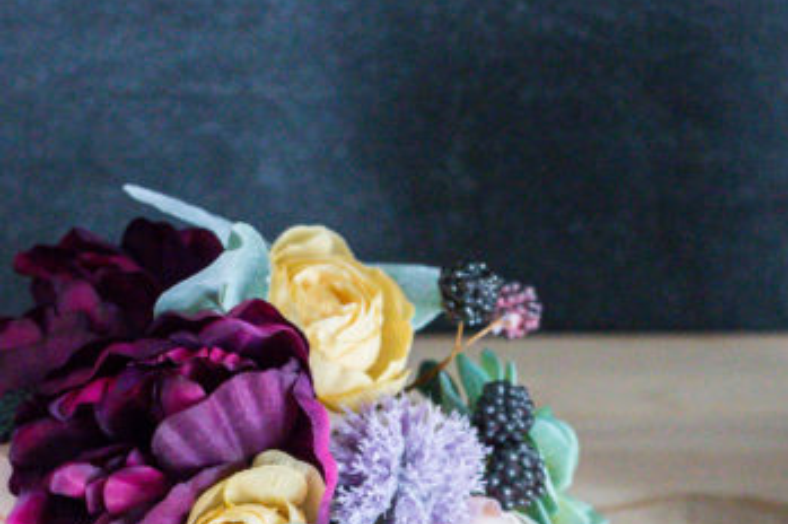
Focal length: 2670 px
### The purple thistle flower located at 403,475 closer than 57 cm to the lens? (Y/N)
N

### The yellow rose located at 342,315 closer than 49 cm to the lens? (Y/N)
N

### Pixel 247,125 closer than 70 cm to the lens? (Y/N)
N

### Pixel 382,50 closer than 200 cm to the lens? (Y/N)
Y

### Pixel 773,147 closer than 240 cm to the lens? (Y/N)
Y

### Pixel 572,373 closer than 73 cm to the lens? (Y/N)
N

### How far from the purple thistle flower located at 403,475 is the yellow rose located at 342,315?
Approximately 5.2 cm

